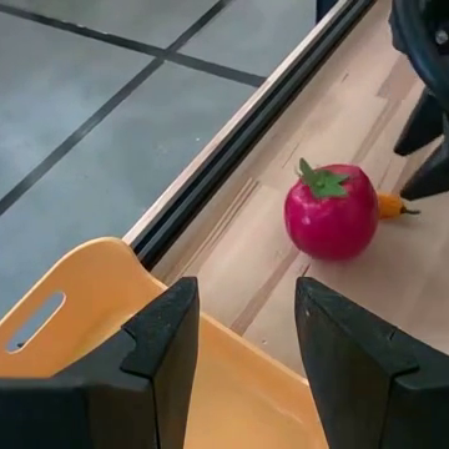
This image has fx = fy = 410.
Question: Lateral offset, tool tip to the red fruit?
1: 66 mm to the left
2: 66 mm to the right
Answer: 2

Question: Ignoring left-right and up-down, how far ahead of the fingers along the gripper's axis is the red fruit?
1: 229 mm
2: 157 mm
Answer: 2

